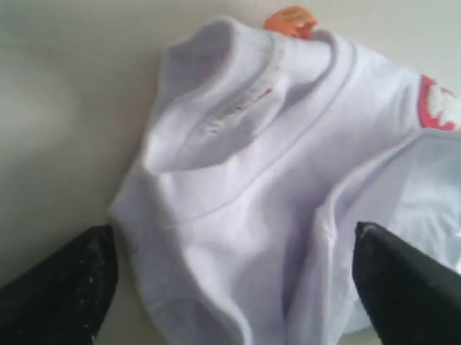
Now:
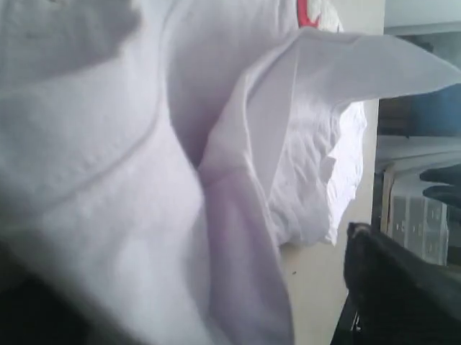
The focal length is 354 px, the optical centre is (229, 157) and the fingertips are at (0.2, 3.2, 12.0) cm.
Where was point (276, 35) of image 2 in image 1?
[397, 131]
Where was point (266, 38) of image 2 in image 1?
[385, 138]
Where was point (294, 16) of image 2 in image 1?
[415, 116]
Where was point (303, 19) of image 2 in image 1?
[424, 116]
